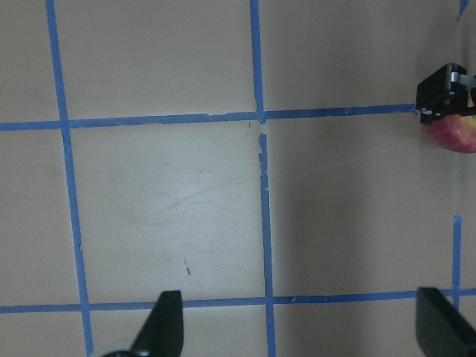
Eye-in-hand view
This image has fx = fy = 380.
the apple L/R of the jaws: right
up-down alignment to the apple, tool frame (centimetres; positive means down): -5.7
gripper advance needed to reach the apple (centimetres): 24.7
